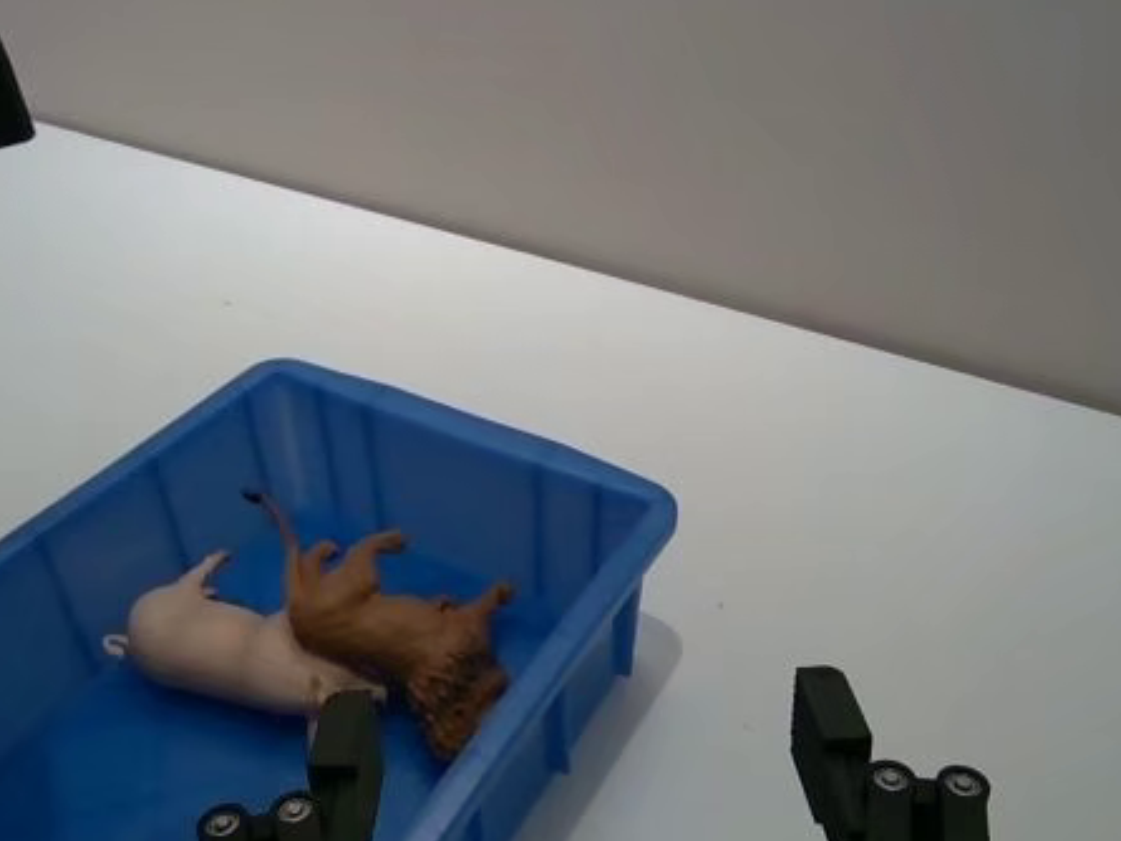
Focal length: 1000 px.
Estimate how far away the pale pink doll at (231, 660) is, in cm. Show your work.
True size ≈ 6.7 cm
Edges: (151, 591), (294, 714)
Apparent size = √((294 − 151)² + (714 − 591)²) = 189 px
Depth = focal length × true size / apparent size = 1000 × 6.7 / 189 = 35.4 cm
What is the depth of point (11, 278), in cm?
59.1
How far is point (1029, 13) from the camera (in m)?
0.422
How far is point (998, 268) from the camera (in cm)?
48.7
